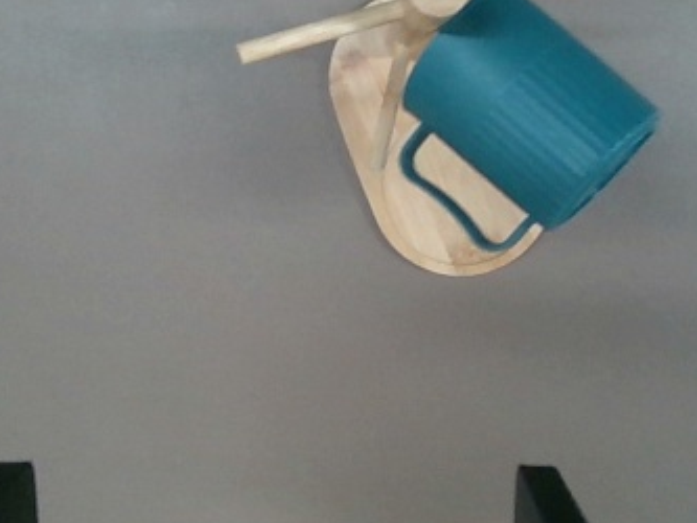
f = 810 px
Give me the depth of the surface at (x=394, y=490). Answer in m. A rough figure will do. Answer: The surface at (x=394, y=490) has a depth from the camera of 0.67 m.
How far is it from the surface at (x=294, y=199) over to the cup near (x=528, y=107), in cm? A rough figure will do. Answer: Straight-line distance, the surface at (x=294, y=199) to the cup near (x=528, y=107): 30 cm.
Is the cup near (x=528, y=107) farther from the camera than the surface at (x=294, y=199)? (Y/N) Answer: N.
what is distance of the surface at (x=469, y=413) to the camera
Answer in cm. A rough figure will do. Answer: The estimated depth of the surface at (x=469, y=413) from the camera is 65 cm.
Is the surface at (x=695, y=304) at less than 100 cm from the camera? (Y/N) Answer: Y.
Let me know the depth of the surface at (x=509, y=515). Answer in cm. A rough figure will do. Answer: The distance between the lens and the surface at (x=509, y=515) is 67 cm.
